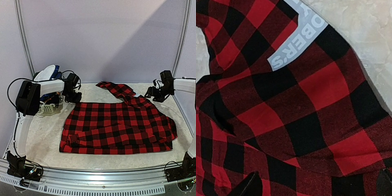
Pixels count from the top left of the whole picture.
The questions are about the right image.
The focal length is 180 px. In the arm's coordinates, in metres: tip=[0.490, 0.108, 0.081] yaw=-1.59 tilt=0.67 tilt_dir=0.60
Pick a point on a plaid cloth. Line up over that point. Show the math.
Plaid cloth: at (305, 105)
Going straight down, the gripper lands at: (348, 154)
Offset right in the image ≈ -0.043 m
Offset up in the image ≈ 0.044 m
Image right, in the arm's axes = (cos(yaw), sin(yaw)) = (cos(-1.59), sin(-1.59)) = (-0.019, -1.000)
Image up, in the arm's axes = (-sin(yaw), cos(yaw)) = (1.000, -0.019)
Move = offset right · image right + offset up · image up = -0.043 · (-0.019, -1.000) + 0.044 · (1.000, -0.019) = (0.045, 0.042) m
Target = tip + move = (0.490, 0.108) + (0.045, 0.042) = (0.535, 0.150) m
Length of the move = √(0.045² + 0.042²) = 0.062 m
Lined up before the move (within 0.02 m)? 0.062 ≥ 0.02, so no
